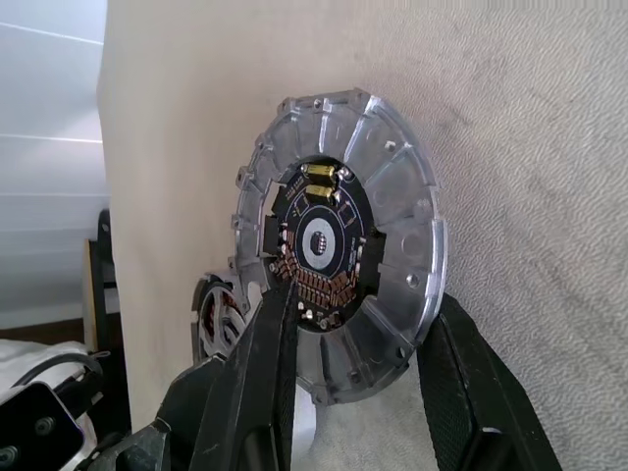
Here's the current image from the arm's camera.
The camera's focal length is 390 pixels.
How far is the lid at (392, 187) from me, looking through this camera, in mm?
85
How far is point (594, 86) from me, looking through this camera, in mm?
85
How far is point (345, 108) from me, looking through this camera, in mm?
95
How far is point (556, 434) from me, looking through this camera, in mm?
90
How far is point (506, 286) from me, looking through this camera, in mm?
101
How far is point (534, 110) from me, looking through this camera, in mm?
94
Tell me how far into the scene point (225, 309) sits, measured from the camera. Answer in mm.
195
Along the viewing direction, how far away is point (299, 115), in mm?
109
